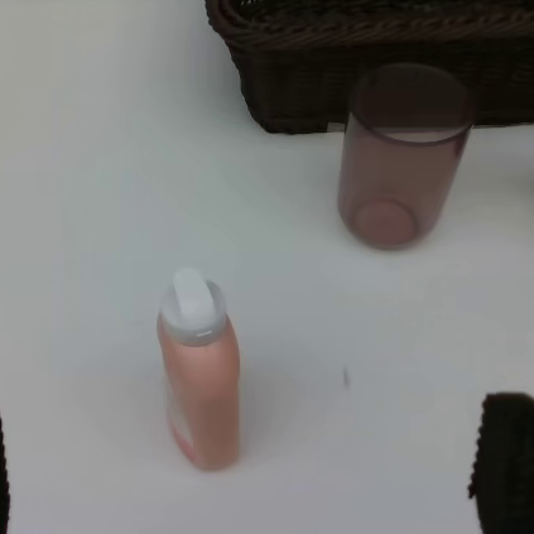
The real-world width of the pink bottle at (195, 328) is close to 1.3 inches.
Measured from the camera, the dark basket at (481, 25) is 17.9 inches away.
